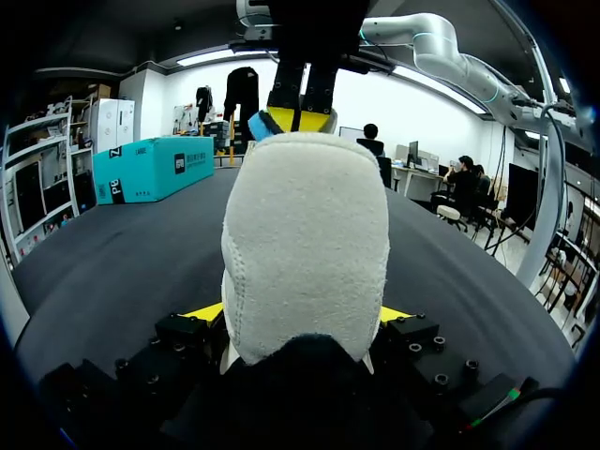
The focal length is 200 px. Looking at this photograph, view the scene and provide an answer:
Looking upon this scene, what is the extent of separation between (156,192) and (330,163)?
0.480 metres

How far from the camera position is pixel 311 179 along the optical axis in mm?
58

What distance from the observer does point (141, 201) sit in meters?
0.380

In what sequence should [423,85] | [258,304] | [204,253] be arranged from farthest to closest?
1. [423,85]
2. [204,253]
3. [258,304]

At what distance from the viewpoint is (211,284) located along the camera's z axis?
0.544ft

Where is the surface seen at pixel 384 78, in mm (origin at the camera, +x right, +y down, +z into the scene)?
(1538, -2693, 2501)

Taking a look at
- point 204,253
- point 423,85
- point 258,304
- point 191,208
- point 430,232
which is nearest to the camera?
point 258,304

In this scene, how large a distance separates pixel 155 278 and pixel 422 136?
4155 mm

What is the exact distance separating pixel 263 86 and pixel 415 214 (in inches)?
126.89

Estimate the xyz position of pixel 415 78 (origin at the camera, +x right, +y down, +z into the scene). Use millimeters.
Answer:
(2072, -2672, 2245)

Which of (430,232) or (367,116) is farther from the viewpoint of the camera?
(367,116)

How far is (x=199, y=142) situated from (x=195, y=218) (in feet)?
1.358

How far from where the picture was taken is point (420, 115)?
2755 mm

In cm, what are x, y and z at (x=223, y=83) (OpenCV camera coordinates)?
(-126.7, -247.5, 251.2)

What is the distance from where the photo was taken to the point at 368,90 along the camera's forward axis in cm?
262.5

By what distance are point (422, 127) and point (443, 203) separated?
159.1 cm

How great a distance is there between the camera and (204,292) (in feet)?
0.509

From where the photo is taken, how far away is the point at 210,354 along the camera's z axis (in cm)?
6.3

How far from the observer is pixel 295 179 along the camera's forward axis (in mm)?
58

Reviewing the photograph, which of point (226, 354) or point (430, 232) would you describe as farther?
point (430, 232)

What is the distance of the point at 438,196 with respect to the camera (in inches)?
98.94

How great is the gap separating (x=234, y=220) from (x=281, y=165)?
2.3cm

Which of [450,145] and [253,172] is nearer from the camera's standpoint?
[253,172]
